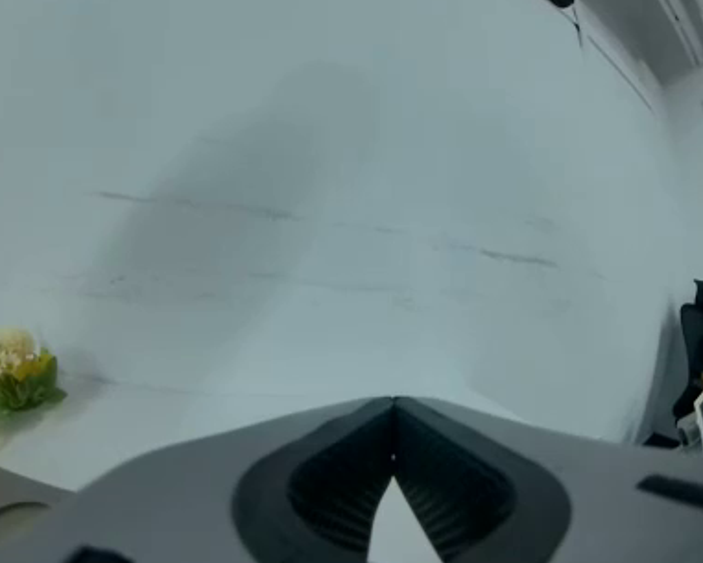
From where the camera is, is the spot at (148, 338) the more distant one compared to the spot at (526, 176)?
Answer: nope
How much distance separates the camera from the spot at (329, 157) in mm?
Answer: approx. 452 mm
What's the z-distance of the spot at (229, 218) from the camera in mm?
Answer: approx. 420 mm
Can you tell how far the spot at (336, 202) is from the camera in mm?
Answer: approx. 464 mm
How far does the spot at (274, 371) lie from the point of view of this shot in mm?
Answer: approx. 458 mm
